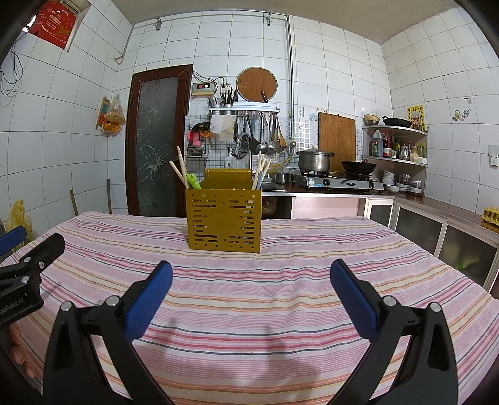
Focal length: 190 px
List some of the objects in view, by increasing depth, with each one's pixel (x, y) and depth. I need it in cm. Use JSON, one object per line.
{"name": "green utensil", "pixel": [191, 179], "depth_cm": 35.0}
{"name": "yellow utensil holder", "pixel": [220, 219], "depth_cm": 37.7}
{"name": "silver gas stove", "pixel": [309, 181], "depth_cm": 122.1}
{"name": "black wok", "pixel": [400, 122], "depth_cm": 129.2}
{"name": "silver cooking pot", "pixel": [314, 159], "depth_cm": 129.5}
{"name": "black wok", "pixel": [364, 167], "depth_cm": 131.6}
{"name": "brown framed glass door", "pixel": [158, 102], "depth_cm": 147.6}
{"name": "round wooden cutting board", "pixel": [250, 83], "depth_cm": 148.0}
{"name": "metal ladle", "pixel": [262, 147], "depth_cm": 150.4}
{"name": "rectangular wooden cutting board", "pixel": [336, 134], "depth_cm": 164.4}

